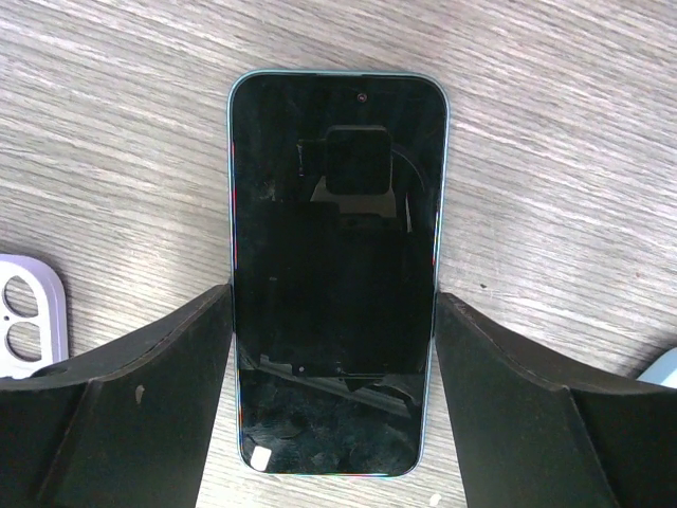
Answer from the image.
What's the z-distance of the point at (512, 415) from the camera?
Looks like 0.082 metres.
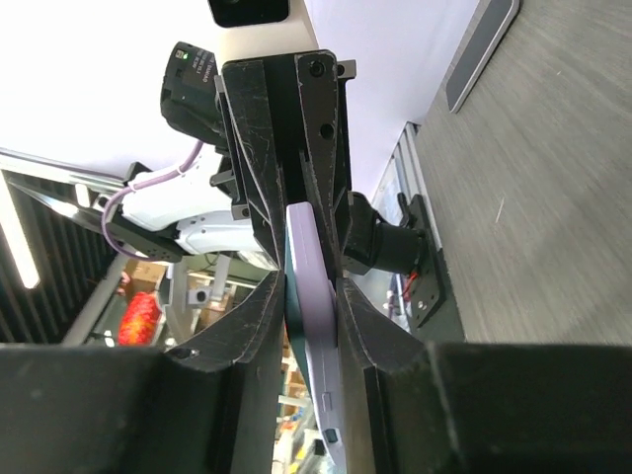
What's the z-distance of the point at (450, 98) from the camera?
Looks like 0.524 metres.
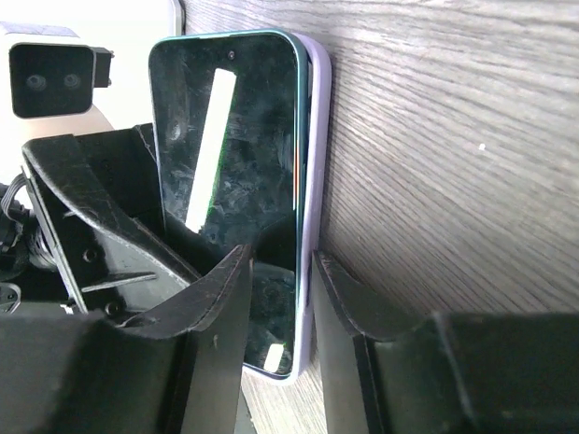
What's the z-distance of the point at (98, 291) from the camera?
Looks like 0.183 metres.
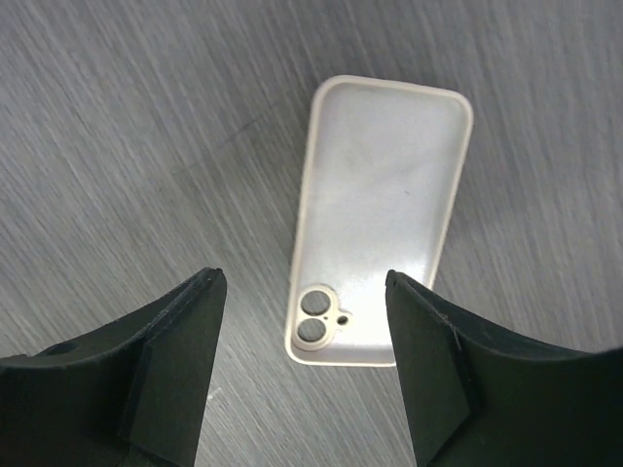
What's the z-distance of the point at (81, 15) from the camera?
Looks like 0.160 metres.
